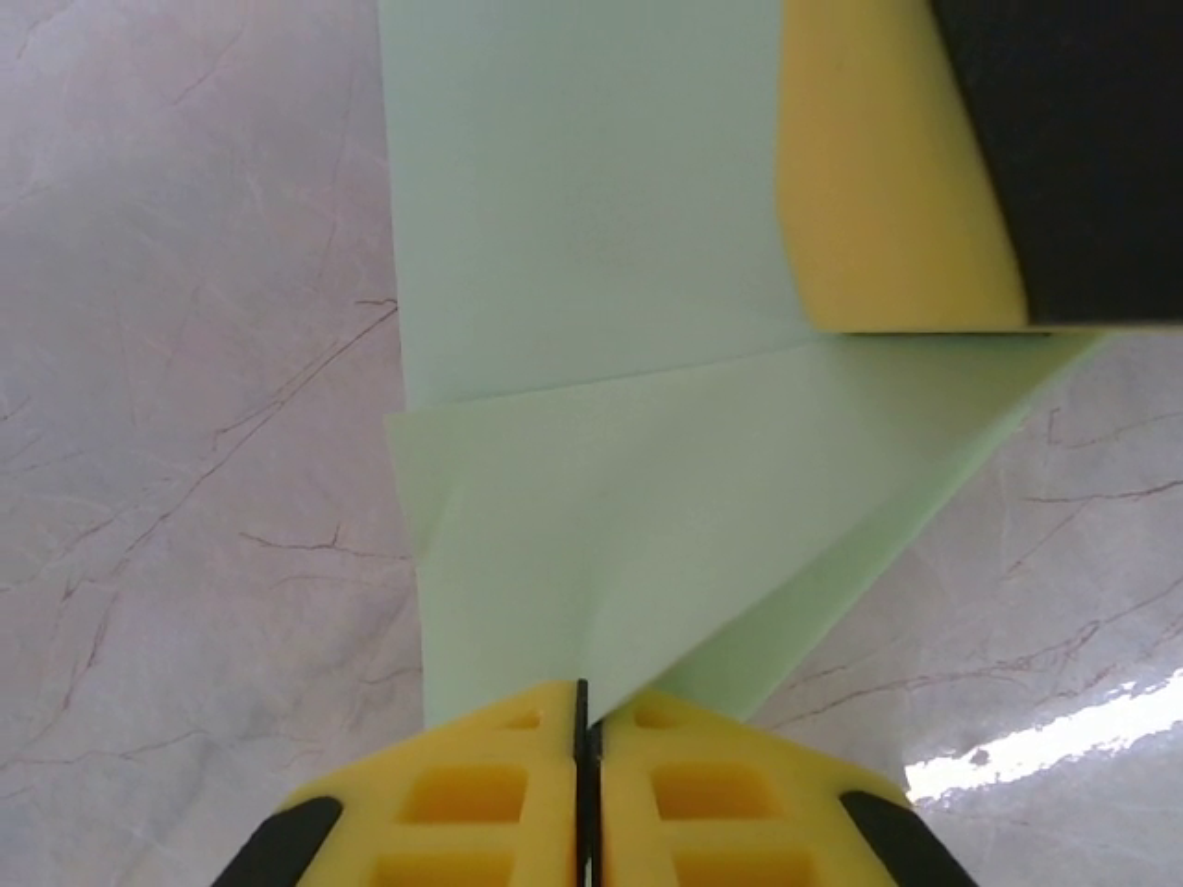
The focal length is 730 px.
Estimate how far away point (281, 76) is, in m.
0.119
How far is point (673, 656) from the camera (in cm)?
10.2
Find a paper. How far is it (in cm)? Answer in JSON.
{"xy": [705, 472], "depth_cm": 10.2}
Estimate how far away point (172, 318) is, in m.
0.121
